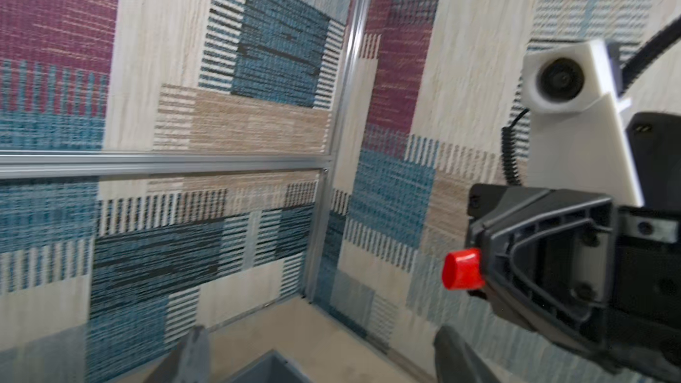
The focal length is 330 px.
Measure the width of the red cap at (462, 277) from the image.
approx. 0.013 m
